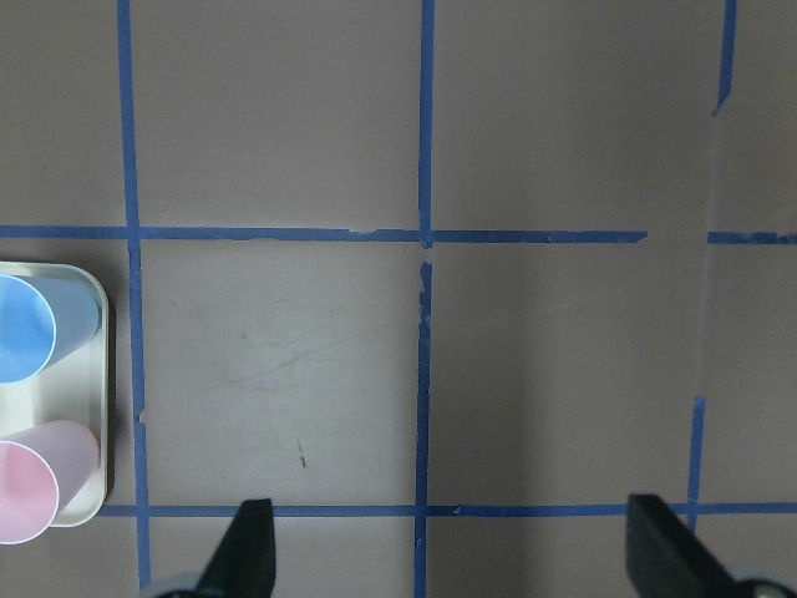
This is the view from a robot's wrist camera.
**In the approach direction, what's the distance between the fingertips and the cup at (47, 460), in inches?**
I'd say 9.4 inches.

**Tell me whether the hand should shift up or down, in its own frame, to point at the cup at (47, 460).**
Move down.

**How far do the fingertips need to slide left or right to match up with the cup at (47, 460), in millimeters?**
It's 267 millimeters left.

